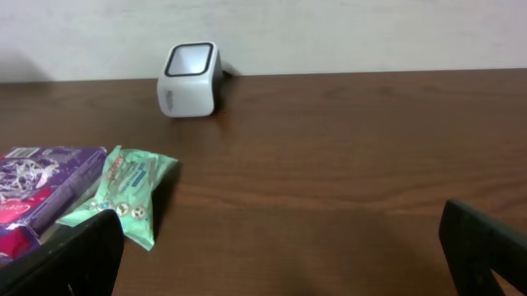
I need to line up with the purple packet located at x=25, y=189. How far sideways in inches? 9.3in to the left
Distance, please: fingertips to the white barcode label located at x=22, y=153. I need it in inches. 14.8in
Along the direction of approach, how far does the purple packet located at x=25, y=189 lie ahead of the tips in inches? 6.6in
